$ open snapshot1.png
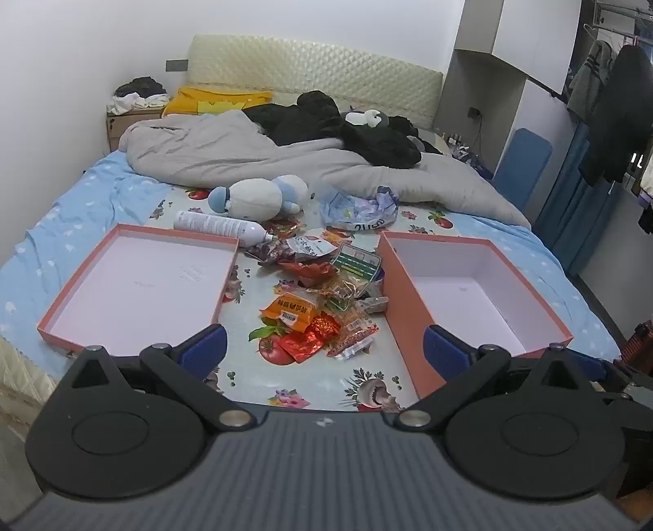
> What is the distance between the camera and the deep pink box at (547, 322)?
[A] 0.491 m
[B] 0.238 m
[A]
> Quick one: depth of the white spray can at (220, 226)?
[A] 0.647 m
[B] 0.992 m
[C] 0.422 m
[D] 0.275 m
[A]
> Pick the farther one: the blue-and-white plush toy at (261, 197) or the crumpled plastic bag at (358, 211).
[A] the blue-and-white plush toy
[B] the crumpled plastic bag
[B]
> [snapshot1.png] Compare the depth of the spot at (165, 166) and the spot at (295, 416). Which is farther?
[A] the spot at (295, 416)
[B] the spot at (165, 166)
[B]
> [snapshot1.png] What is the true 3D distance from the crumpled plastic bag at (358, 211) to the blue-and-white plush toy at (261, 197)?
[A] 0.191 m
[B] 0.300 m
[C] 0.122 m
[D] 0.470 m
[B]
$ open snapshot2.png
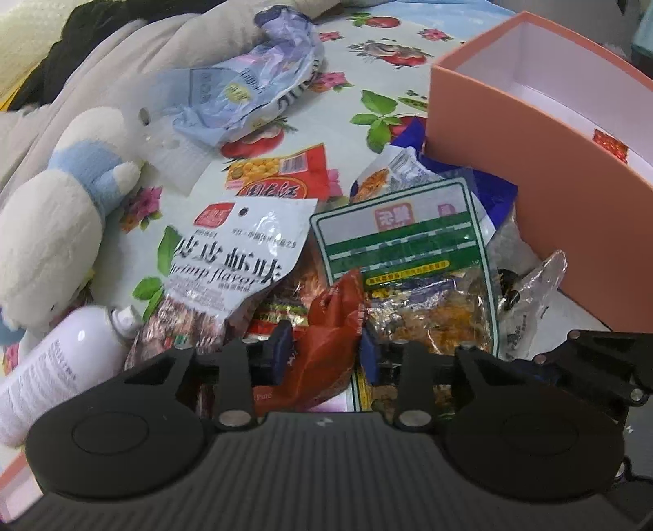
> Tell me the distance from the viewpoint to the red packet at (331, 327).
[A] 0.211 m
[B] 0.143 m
[B]
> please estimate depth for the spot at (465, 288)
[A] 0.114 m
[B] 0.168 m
[B]
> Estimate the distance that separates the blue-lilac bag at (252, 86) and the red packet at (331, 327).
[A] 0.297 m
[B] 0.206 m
[A]
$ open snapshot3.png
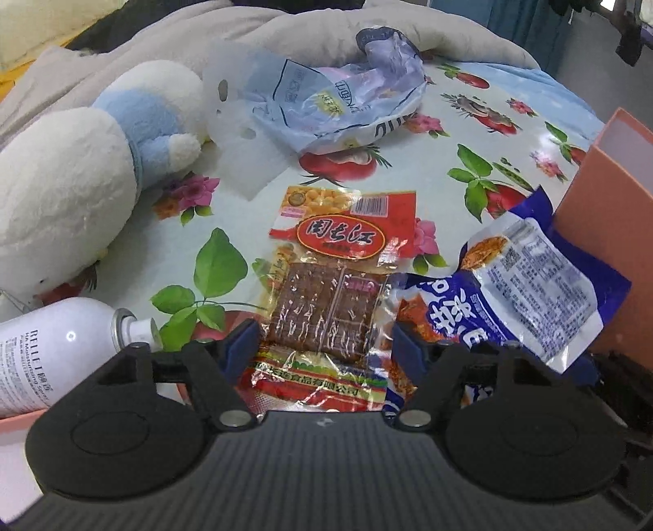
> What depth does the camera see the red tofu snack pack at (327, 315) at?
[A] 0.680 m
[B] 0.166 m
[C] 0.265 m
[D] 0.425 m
[B]
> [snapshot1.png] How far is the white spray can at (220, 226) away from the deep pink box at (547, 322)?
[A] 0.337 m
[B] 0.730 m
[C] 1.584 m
[B]
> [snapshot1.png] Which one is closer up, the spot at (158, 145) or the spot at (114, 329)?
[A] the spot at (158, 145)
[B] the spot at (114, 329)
[B]
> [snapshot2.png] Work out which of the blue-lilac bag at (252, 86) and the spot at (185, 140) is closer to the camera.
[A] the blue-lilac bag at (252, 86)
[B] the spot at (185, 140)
[B]
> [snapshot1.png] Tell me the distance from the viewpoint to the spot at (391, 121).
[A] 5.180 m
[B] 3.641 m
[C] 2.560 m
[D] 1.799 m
[D]
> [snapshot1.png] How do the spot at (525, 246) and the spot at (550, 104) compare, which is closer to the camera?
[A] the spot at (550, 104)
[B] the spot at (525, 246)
[B]
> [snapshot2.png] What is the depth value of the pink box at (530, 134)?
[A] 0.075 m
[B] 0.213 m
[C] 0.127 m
[C]
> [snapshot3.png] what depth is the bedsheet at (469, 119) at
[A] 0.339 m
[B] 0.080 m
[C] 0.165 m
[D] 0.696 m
[A]
